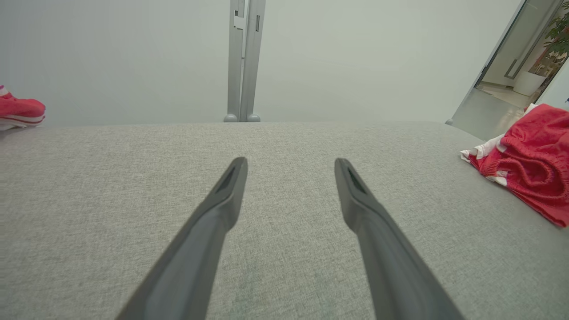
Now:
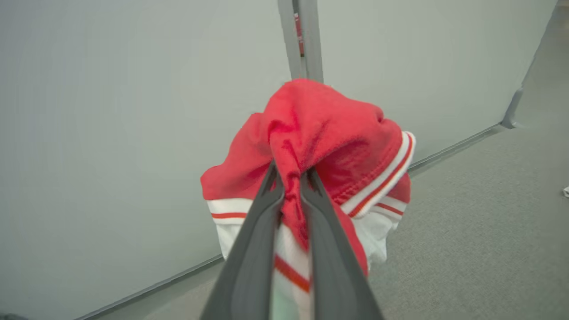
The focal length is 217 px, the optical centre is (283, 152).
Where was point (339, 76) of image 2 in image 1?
[284, 1]
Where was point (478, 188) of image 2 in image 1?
[383, 131]
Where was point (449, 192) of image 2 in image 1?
[353, 127]
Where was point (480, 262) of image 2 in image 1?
[356, 166]
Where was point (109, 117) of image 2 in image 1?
out of view
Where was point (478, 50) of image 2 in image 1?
[421, 53]
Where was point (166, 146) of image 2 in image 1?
out of view
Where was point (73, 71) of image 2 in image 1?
out of view
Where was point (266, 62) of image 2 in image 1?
out of view
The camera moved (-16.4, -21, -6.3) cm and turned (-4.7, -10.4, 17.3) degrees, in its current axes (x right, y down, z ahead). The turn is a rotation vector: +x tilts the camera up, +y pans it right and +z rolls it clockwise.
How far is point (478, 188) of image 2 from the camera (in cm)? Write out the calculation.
Match in image 1: (383, 131)
Lens distortion: too large to triangulate
Depth by eye ≈ 42.5 cm
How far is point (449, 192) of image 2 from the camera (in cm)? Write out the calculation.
Match in image 1: (353, 127)
Lens distortion: small
With the camera's turn undone = (353, 127) rotated by (4.7, 10.4, -17.3) degrees = (386, 78)
Parallax in y = 78 - 192 = -114 px
Pixels from centre = 78 - 152 = -74 px
Depth = (focal length * move down - pixels from centre * move ahead) / parallax = (217 * (-21) - (-74) * (-6.3)) / (-114) = (-4557 - 466.2) / (-114) = -5023.2 / (-114) = 44.1 cm
